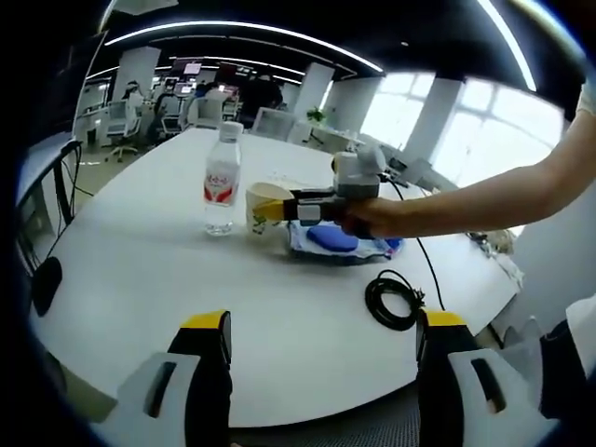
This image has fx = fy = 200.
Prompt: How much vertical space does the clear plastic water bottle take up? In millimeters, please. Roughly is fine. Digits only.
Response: 170

